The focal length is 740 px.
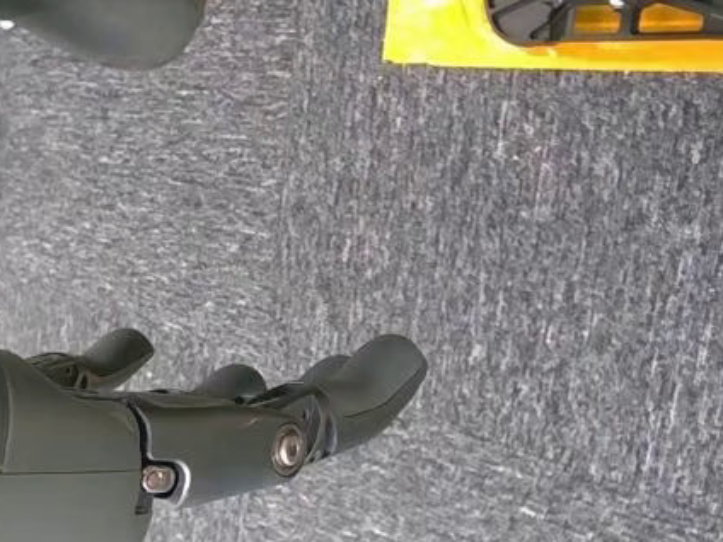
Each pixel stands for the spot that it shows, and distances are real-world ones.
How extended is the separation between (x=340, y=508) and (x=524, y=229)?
30.1 cm

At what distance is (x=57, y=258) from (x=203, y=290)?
24.1 cm

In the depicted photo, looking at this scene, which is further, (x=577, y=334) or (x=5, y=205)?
(x=5, y=205)

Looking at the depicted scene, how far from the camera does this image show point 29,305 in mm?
880

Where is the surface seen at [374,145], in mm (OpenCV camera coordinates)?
(8, -104, 623)

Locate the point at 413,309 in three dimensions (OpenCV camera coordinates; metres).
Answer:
(0.039, 0.032, 0.621)

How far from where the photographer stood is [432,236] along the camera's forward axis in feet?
1.99

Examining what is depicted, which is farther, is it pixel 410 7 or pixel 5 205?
pixel 5 205

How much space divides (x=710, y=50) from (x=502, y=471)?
0.33m

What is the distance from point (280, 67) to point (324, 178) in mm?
110

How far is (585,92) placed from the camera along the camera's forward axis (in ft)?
1.77

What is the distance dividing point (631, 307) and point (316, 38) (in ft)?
1.08

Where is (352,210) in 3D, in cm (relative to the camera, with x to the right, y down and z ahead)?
(-1.1, -5.2, 64.0)

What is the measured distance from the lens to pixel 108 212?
0.79 m

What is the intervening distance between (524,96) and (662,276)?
156 millimetres

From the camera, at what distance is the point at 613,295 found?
54.7cm

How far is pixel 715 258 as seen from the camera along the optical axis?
51.6 cm

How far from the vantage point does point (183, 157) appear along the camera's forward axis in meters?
0.73

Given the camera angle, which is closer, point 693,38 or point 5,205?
point 693,38

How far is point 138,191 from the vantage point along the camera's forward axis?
2.504 feet

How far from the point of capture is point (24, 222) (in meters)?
0.87
